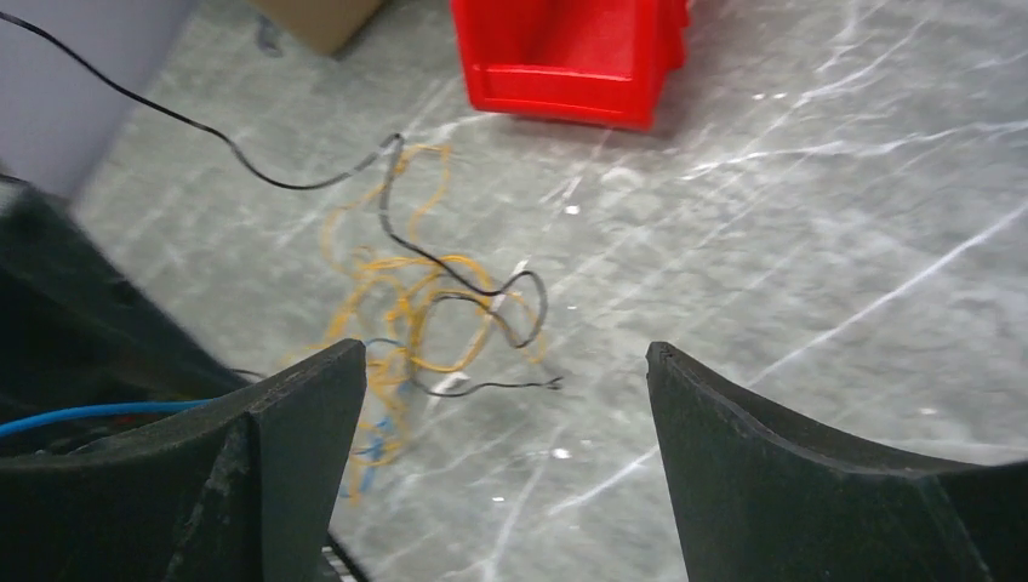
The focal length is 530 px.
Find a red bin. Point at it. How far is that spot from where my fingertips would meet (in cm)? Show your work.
Where the fingertips would meet: at (503, 354), depth: about 14.9 cm
Red bin: at (583, 45), depth: about 34.7 cm
Forward = object depth - fingertip depth = 34.7 - 14.9 = 19.8 cm
Right of the fingertips: about 4.6 cm
Down from the fingertips: about -18.0 cm
Straight-line distance = sqrt(forward^2 + right^2 + down^2) = sqrt(19.8^2 + 4.6^2 + (-18.0)^2) = 27.2 cm
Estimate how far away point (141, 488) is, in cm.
6.3
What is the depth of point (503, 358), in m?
0.32
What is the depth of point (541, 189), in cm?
33.5
